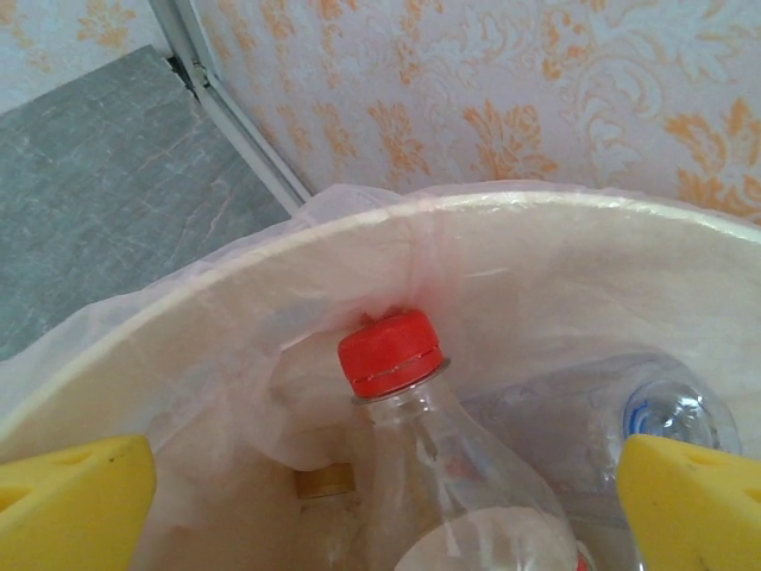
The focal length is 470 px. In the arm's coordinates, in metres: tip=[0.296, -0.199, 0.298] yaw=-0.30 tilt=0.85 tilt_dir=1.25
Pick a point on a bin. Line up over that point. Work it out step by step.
Bin: at (538, 278)
Spot straight below the gripper: (380, 471)
Error right in the image ≈ 0.041 m
Error up in the image ≈ 0.045 m
Image right, in the arm's axes = (cos(yaw), sin(yaw)) = (cos(-0.30), sin(-0.30)) = (0.955, -0.296)
Image up, in the arm's axes = (-sin(yaw), cos(yaw)) = (0.296, 0.955)
Move = error right × image right + error up × image up = 0.041 × (0.955, -0.296) + 0.045 × (0.296, 0.955) = (0.052, 0.031) m
Goal = tip + move = (0.296, -0.199) + (0.052, 0.031) = (0.348, -0.168) m
Length of the move = √(0.052² + 0.031²) = 0.061 m
Already lined up (within 0.02 m)? 0.061 ≥ 0.02, so no
